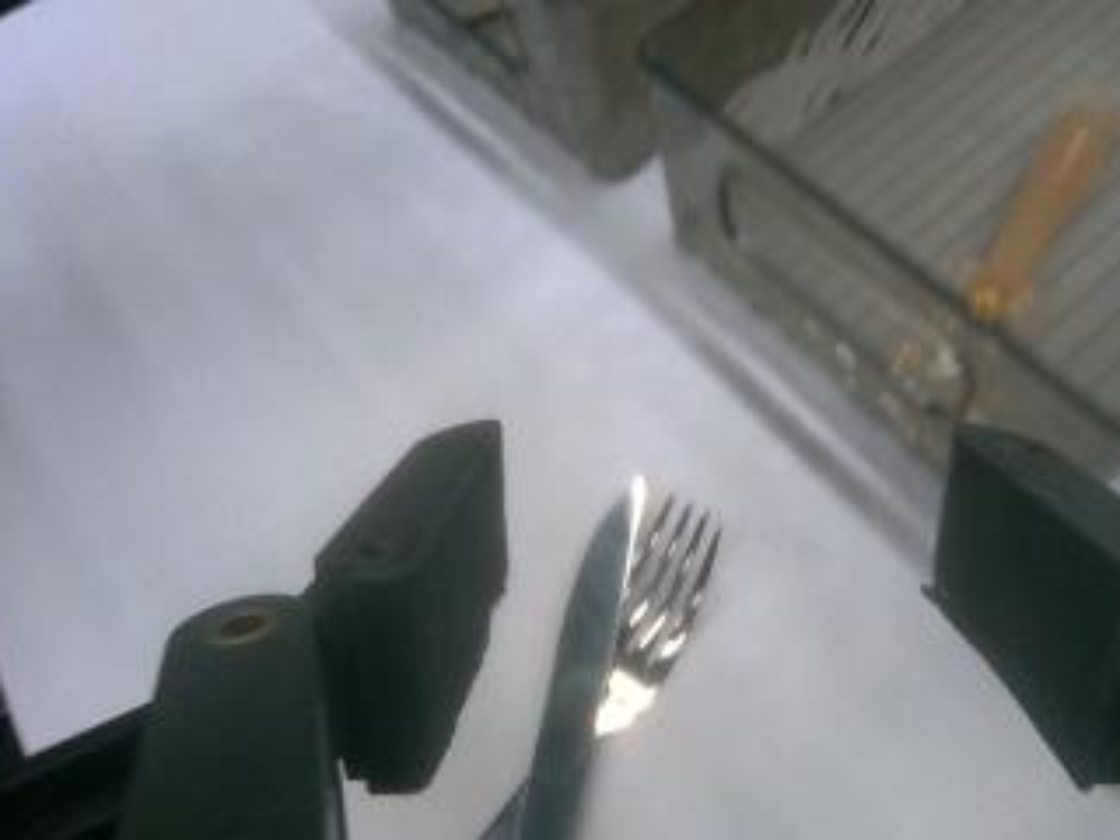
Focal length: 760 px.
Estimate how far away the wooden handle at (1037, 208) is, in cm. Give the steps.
Physical span ≈ 1.7 cm
Edge pixels: (1015, 197), (1065, 222)
Apparent span = √((1065 - 1015)² + (222 - 197)²) = 56 px
Distance = focal length · physical span / apparent span = 760 · 1.7 / 56 = 23.1 cm
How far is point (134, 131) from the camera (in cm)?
31.6
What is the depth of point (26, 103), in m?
0.330
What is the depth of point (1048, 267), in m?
0.236
